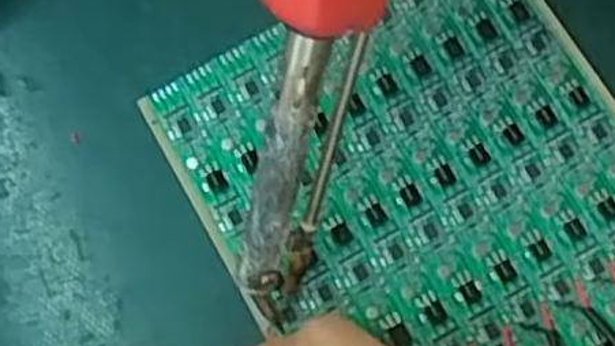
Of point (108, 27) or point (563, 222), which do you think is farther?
point (108, 27)

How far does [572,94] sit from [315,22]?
0.417ft

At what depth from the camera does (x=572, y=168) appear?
309 millimetres

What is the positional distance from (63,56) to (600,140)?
191 millimetres

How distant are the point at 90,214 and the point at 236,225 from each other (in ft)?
0.166

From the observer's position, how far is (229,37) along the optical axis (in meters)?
0.332

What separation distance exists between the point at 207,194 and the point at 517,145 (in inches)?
4.20

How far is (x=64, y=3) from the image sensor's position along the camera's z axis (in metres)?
0.341

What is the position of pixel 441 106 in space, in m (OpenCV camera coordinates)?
(0.046, -0.023, 0.318)

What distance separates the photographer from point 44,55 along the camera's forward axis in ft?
1.102

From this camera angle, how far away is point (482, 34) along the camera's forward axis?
1.061 ft

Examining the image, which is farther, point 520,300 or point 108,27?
point 108,27

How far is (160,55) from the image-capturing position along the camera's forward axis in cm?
33.3

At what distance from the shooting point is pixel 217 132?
32.3 centimetres

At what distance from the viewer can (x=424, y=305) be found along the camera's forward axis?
0.987ft

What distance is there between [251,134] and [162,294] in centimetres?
6.2

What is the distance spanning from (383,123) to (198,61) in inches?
2.73

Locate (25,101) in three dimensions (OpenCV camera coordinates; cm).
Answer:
(-10.0, -2.5, 33.2)

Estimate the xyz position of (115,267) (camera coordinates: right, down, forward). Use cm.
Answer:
(-6.4, 3.2, 31.5)

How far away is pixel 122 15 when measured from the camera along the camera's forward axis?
33.9 cm
